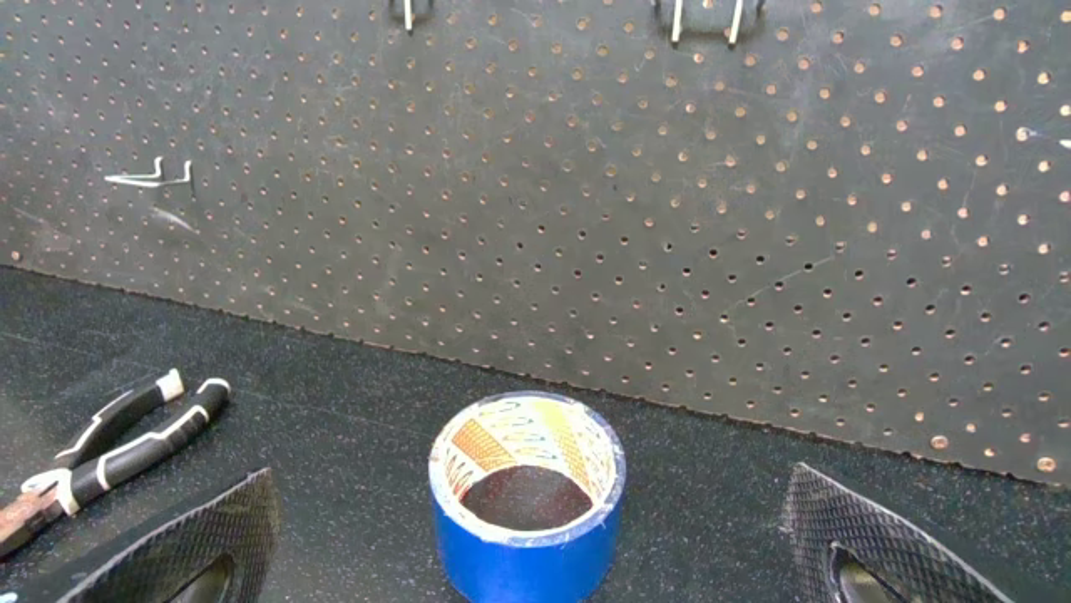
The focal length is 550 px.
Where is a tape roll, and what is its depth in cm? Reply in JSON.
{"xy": [526, 434], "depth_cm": 27.5}
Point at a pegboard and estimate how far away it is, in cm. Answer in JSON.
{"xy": [700, 225], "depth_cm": 31.6}
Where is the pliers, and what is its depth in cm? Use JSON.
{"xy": [91, 469], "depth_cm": 27.7}
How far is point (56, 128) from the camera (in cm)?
42.7
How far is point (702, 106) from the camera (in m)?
0.30
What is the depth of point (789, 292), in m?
0.32
